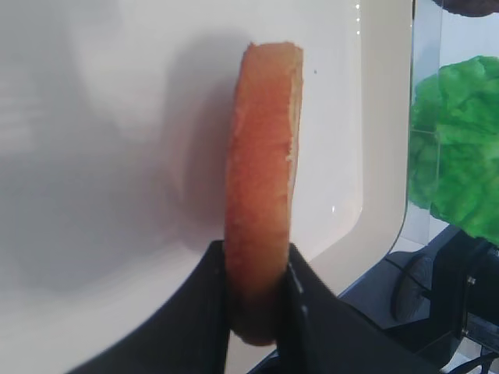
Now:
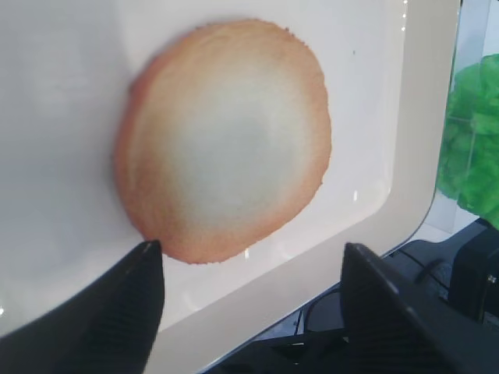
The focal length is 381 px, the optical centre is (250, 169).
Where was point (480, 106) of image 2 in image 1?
[443, 116]
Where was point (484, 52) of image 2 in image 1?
[441, 62]
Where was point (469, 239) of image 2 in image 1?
[446, 242]
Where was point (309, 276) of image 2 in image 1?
hidden
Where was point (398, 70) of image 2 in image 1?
[357, 88]
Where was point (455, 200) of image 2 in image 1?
[428, 210]
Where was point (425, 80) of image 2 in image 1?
[385, 96]
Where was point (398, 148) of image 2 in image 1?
[365, 165]
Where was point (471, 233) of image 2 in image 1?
[447, 236]
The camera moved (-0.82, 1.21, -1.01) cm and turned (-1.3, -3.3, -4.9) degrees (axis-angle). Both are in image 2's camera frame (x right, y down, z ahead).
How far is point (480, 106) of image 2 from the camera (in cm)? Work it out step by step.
Match in image 1: (443, 116)
Lens distortion: small
With the camera's turn undone = (443, 116) rotated by (1.3, 3.3, 4.9) degrees = (476, 124)
Disparity in y = 124 − 106 = 18 px
Pixels from centre = 124 − 169 = -45 px
Depth = (focal length × move down − pixels from centre × move ahead) ÷ disparity = (381 × 1.21 − (-45) × (-1.01)) ÷ 18 = (461.01 − 45.45) ÷ 18 = 415.56 ÷ 18 = 23.1 cm
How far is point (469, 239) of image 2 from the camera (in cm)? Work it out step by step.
Match in image 1: (446, 242)
Lens distortion: small
With the camera's turn undone = (446, 242) rotated by (1.3, 3.3, 4.9) degrees = (467, 253)
Disparity in y = 253 − 239 = 14 px
Pixels from centre = 253 − 169 = 84 px
Depth = (focal length × move down − pixels from centre × move ahead) ÷ disparity = (381 × 1.21 − 84 × (-1.01)) ÷ 14 = (461.01 − (-84.84)) ÷ 14 = 545.85 ÷ 14 = 39.0 cm
